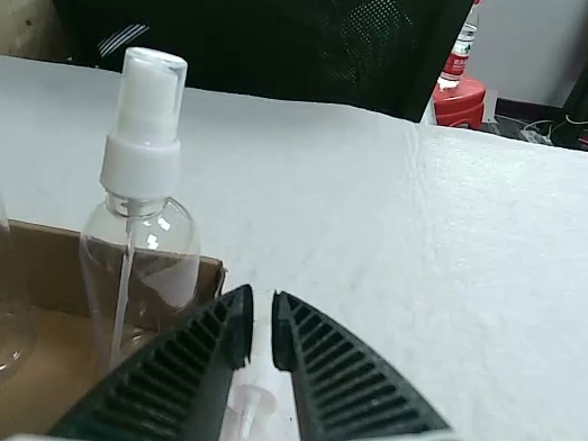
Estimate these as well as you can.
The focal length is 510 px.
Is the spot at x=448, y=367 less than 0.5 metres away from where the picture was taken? yes
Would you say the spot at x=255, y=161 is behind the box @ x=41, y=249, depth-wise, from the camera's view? yes
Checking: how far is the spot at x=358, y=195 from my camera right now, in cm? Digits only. 35.9
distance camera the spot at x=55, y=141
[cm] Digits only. 35.0
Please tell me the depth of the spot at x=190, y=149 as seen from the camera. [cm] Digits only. 36.9
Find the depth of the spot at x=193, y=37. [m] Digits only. 0.515
